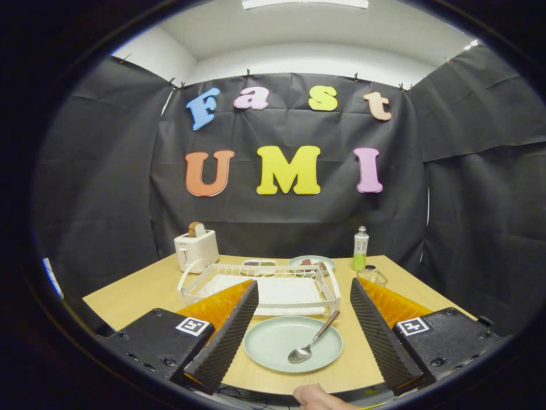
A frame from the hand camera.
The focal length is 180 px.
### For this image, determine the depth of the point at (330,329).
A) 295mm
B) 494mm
A

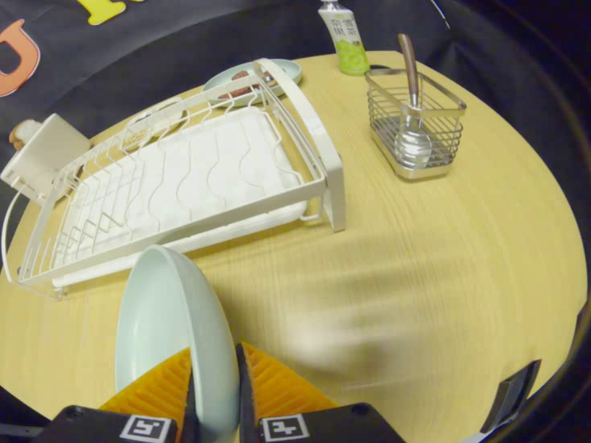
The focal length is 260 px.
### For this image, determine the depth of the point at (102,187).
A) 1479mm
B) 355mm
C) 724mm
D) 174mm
B

